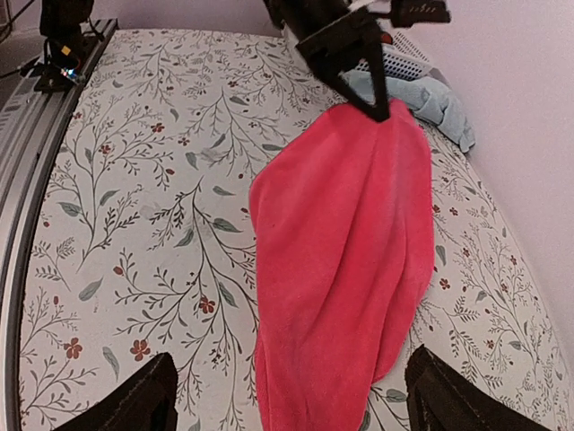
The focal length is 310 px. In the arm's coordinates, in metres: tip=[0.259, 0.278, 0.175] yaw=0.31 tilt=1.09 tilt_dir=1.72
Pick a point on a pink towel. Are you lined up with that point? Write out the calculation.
Pink towel: pixel (342, 202)
Where the gripper would land if lowered straight down: (236, 391)
Offset right in the picture ≈ 0.075 m
Offset up in the picture ≈ 0.151 m
Picture right, in the arm's axes = (cos(yaw), sin(yaw)) = (cos(0.31), sin(0.31)) = (0.952, 0.305)
Picture up, in the arm's axes = (-sin(yaw), cos(yaw)) = (-0.305, 0.952)
Move = offset right · picture right + offset up · picture up = 0.075 · (0.952, 0.305) + 0.151 · (-0.305, 0.952) = (0.025, 0.167) m
New position = tip + move = (0.259, 0.278) + (0.025, 0.167) = (0.284, 0.445) m
Length of the move = √(0.025² + 0.167²) = 0.169 m
Lined up (within 0.02 m)? 0.169 ≥ 0.02, so no
